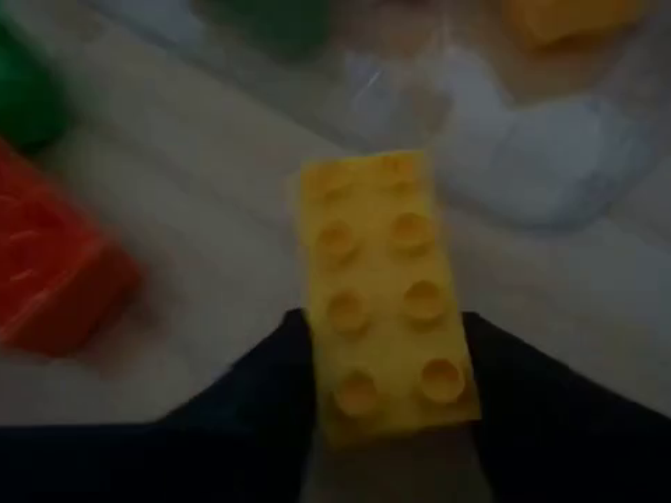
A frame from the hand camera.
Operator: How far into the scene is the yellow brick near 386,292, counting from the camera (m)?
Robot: 0.090
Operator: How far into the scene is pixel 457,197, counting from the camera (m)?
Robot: 0.109
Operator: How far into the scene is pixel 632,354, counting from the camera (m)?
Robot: 0.092
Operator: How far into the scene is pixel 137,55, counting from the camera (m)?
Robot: 0.136
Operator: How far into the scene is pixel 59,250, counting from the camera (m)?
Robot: 0.092
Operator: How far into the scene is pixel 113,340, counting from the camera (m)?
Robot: 0.103
